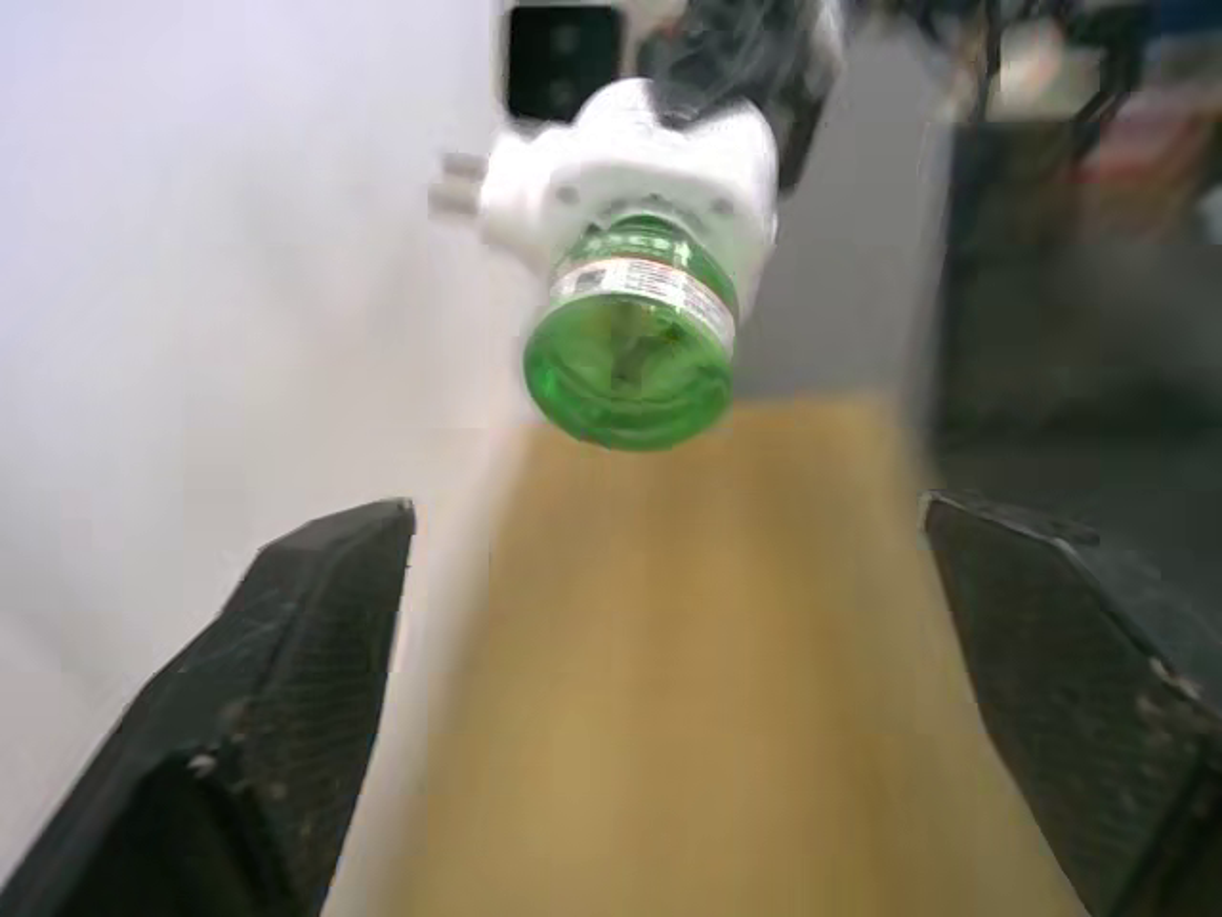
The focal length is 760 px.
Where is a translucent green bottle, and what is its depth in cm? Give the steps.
Pixel: (655, 367)
Endpoints: (622, 447), (639, 216)
Span in pixels = sqrt((639 - 622)^2 + (447 - 216)^2) = 232 px
True span ≈ 4.7 cm
Distance from the camera = focal length * true span / span in pixels = 760 * 4.7 / 232 = 15.4 cm
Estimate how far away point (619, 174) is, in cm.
15.4
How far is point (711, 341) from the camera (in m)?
0.138
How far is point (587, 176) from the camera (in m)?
0.156
